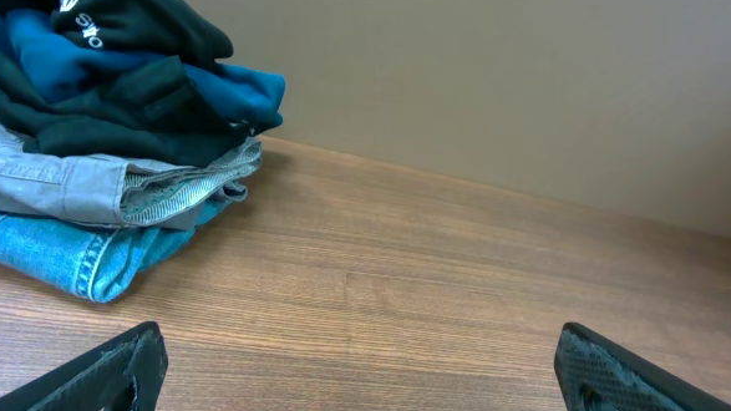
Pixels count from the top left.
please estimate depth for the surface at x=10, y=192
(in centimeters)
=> 24.4cm.
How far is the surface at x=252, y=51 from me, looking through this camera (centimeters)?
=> 52.6cm.
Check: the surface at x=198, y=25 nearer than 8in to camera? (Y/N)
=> N.
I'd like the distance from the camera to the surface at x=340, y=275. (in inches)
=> 14.9in.
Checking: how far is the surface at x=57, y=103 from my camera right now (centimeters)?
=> 27.9cm.
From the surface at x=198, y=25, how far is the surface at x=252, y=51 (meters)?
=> 0.177m.
